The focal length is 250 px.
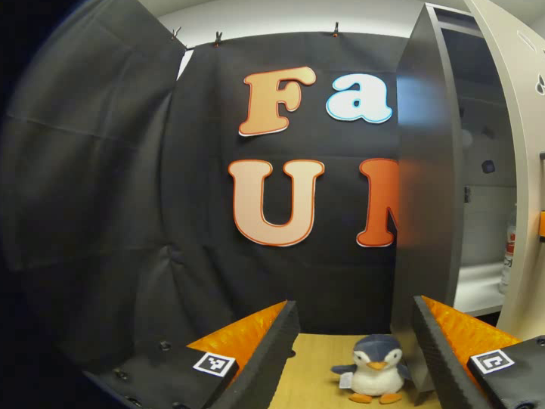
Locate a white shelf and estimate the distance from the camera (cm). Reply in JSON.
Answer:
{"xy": [478, 291], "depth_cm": 27.8}

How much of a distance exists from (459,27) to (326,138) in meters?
0.52

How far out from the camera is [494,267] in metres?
0.38

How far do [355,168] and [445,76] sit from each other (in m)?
0.45

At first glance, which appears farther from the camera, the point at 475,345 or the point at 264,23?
the point at 264,23

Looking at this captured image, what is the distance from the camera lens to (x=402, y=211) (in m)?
0.49

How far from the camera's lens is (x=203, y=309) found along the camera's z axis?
817mm

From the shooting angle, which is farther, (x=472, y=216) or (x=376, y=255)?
(x=376, y=255)

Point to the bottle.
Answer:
[510, 249]

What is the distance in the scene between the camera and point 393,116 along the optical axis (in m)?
0.66

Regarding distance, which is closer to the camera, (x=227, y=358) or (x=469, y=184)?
(x=227, y=358)

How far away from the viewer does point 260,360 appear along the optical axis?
86mm

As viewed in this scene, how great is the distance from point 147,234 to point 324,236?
23.34 inches

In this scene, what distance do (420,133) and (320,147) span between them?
1.228ft

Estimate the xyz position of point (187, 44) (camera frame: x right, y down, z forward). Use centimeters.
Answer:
(-50.9, -84.5, 89.7)

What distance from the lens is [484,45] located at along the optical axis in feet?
0.79

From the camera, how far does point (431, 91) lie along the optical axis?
27.9 cm

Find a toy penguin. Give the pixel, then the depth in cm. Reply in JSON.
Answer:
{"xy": [373, 372], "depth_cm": 33.6}

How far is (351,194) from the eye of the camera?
26.06 inches

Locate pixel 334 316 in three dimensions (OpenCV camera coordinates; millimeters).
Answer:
(173, 417, 694)
